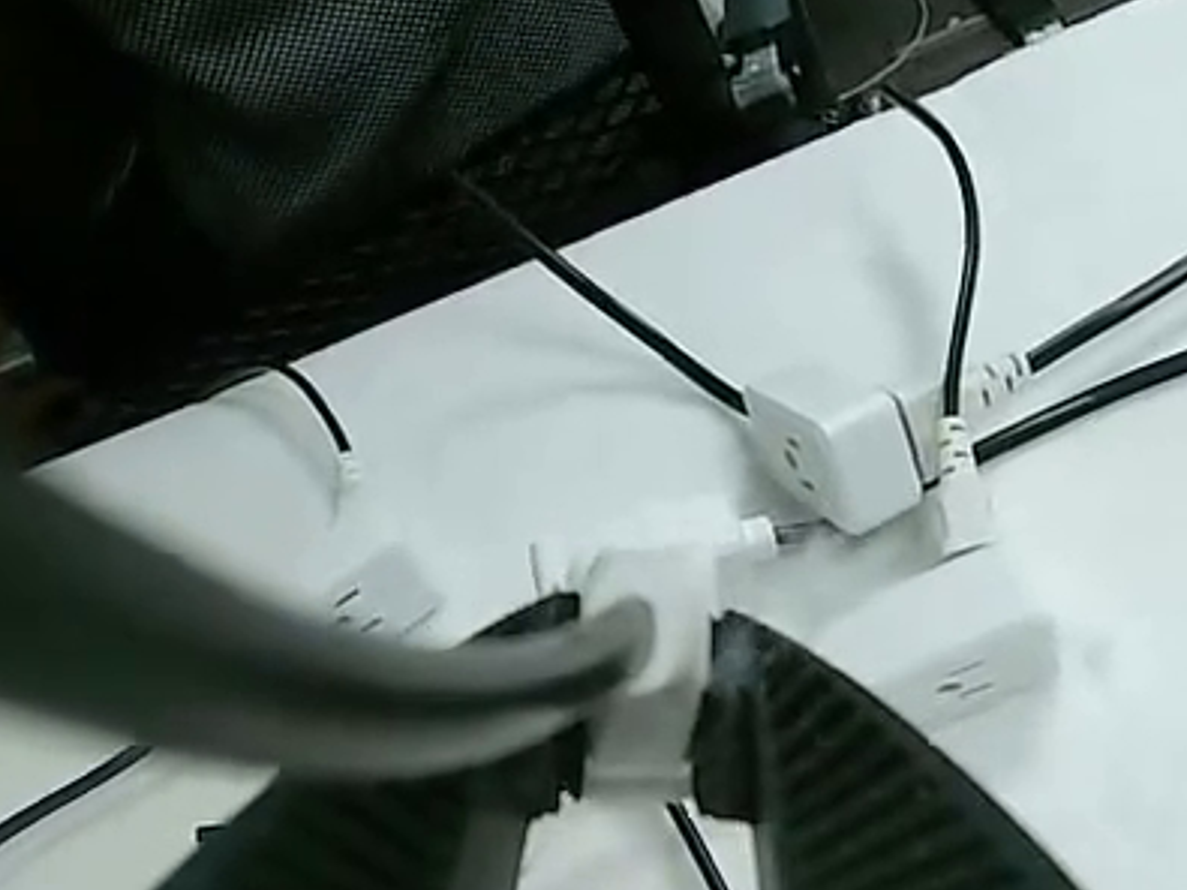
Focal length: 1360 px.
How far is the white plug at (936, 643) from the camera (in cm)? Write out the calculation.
Physical size ≈ 3.0 cm
Opposite edges: (912, 577), (963, 716)
Apparent size = sqrt((963 - 912)^2 + (716 - 577)^2) = 148 px
Distance from the camera = focal length * physical size / apparent size = 1360 * 3.0 / 148 = 27.6 cm
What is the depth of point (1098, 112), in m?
0.397
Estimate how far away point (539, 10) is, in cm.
58.8
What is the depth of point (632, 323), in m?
0.393
